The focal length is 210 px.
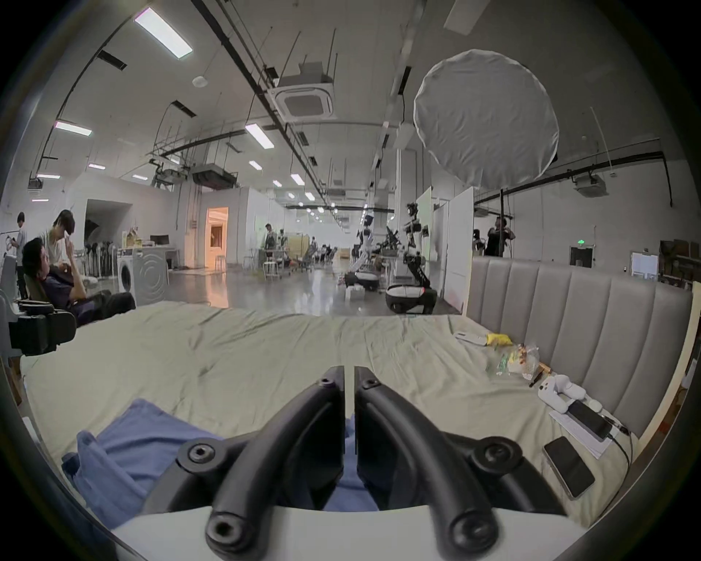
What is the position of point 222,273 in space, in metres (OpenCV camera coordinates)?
(-4.009, -0.223, 5.671)

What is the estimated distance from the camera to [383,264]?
16.664 feet

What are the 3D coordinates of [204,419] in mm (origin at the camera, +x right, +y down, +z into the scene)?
(-299, 284, 291)

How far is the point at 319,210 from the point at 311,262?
187.7 centimetres

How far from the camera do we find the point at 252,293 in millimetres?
3849

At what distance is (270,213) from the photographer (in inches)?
279.91

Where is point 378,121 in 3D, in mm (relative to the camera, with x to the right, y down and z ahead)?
(832, -4795, 5029)

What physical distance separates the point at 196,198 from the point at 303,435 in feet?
28.499

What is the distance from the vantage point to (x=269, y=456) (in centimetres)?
4.3

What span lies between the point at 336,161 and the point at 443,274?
6002 mm

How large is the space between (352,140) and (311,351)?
23.759ft

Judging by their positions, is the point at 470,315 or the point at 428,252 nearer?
the point at 470,315

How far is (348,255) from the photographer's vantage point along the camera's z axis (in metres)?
6.832

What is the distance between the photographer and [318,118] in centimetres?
303.6

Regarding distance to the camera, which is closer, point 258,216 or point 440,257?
point 440,257

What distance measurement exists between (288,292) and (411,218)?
8.847 feet

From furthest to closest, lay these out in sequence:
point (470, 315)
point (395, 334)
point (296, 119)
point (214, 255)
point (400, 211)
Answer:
point (214, 255) → point (400, 211) → point (296, 119) → point (470, 315) → point (395, 334)

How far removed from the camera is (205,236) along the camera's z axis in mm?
6262

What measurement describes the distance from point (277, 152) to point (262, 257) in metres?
3.705

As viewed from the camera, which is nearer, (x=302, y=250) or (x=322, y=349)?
(x=322, y=349)

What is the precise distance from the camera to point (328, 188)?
23.933ft

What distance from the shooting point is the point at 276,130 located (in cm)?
428.4

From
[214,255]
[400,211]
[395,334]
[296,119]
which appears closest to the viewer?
[395,334]
